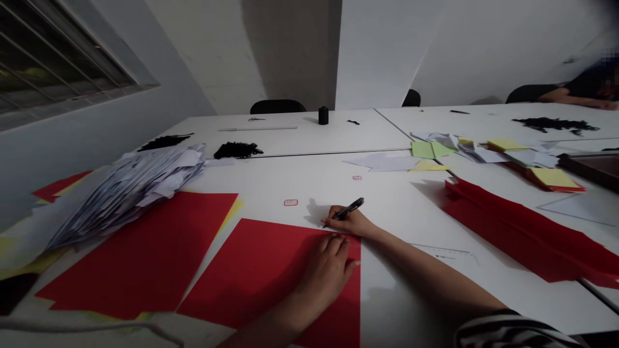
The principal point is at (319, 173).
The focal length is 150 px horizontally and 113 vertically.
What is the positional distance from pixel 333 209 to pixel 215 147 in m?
0.61

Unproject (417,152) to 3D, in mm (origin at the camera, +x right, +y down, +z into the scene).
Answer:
(392, -114, 611)

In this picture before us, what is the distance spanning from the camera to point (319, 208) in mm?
407

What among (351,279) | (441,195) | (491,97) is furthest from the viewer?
(491,97)

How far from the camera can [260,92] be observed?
4.936ft

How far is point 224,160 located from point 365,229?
0.57 meters

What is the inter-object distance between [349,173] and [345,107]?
2.457 feet

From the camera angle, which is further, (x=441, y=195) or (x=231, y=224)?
(x=441, y=195)

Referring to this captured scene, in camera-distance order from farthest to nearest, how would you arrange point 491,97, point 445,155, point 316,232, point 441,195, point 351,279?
1. point 491,97
2. point 445,155
3. point 441,195
4. point 316,232
5. point 351,279

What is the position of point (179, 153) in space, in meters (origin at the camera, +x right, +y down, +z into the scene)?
(-0.417, -0.081, 0.454)

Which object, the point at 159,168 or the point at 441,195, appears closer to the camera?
the point at 159,168

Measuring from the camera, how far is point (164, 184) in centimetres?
37.3

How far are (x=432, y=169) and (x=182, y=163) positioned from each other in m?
0.78

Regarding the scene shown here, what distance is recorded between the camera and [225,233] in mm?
362

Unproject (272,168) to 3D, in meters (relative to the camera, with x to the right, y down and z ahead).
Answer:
(-0.167, -0.026, 0.543)

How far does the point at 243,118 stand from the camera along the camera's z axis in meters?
0.94

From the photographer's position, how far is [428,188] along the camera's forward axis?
0.47m

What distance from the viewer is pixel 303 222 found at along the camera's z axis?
379 mm

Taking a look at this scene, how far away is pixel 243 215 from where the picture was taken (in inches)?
15.63

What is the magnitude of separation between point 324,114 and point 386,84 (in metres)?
0.47

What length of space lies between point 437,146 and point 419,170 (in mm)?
221

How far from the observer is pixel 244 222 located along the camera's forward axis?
0.38m

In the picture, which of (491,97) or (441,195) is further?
(491,97)
